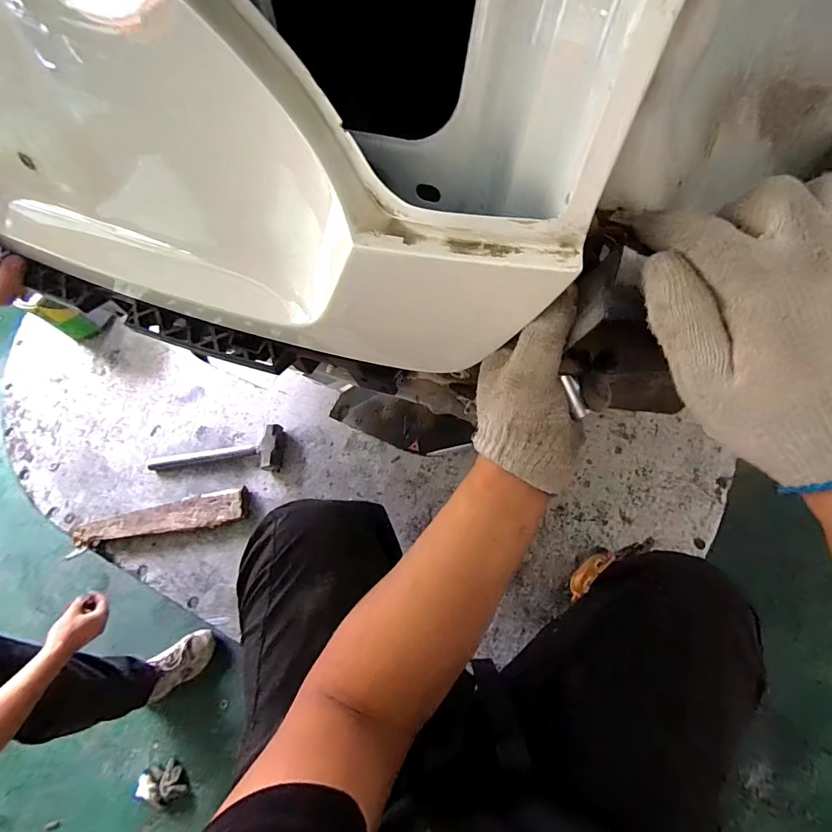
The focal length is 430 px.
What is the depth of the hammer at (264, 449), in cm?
102.4
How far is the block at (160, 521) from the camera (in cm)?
96.8
